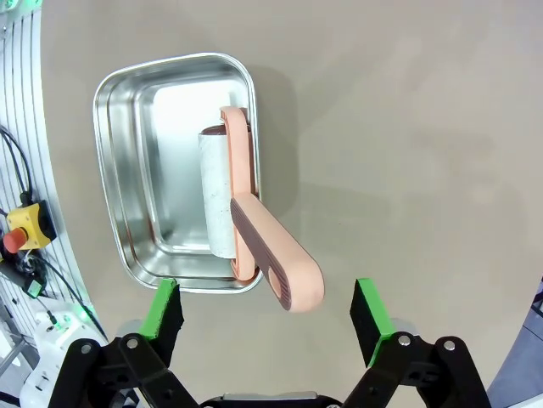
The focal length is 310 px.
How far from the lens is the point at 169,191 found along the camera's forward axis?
0.279 meters

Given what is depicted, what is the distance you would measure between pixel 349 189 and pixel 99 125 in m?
0.215

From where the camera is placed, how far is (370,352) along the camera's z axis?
10.2 centimetres

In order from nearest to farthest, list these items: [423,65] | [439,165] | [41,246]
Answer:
[423,65]
[439,165]
[41,246]

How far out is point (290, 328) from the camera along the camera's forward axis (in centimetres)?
32.5

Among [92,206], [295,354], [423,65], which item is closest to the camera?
[423,65]

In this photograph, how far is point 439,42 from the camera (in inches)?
8.33

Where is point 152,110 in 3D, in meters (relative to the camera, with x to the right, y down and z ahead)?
(-0.109, -0.088, 0.252)

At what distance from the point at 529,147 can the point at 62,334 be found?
2.707 feet

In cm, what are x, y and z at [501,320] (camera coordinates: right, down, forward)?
(30.1, 14.8, 30.6)

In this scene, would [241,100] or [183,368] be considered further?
[183,368]

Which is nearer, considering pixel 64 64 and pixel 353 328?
pixel 64 64

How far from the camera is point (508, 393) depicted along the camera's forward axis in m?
1.617

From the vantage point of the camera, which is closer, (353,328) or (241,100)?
(241,100)

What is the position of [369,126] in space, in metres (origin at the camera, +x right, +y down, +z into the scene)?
(0.081, -0.069, 0.244)

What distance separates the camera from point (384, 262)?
28.7cm

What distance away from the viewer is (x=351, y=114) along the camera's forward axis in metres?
0.242

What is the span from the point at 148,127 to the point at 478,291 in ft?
1.282

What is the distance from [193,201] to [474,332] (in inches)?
14.76

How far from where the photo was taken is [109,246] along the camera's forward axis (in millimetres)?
307

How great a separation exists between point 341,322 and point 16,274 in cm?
64.3

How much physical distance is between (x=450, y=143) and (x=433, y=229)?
84mm

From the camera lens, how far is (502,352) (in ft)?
1.074
